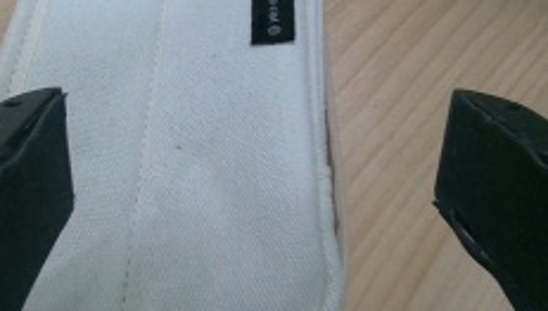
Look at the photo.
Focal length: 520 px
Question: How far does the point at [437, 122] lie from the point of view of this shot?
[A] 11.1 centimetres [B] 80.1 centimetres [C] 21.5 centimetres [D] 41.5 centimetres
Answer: [C] 21.5 centimetres

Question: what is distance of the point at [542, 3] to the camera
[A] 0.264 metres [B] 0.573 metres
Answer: [A] 0.264 metres

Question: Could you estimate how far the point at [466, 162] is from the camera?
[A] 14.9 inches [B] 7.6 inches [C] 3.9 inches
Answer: [C] 3.9 inches

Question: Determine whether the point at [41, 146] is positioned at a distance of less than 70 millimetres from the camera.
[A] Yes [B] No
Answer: [B] No

